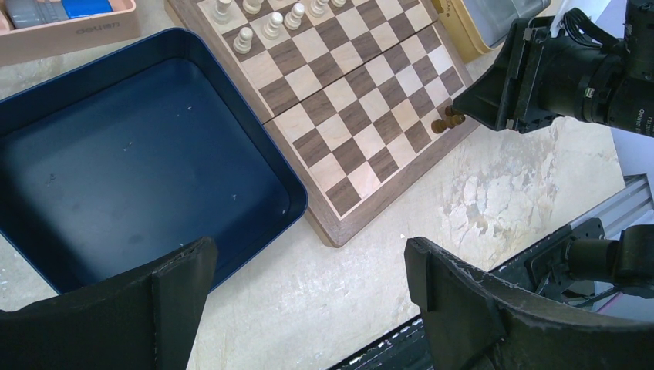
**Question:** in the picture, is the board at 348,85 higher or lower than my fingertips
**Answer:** In the picture, the board at 348,85 appears higher than the fingertips.

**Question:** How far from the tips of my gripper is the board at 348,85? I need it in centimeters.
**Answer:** 24.8 centimeters, roughly.

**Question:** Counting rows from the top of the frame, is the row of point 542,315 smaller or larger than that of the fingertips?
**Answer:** The row number is larger for point 542,315.

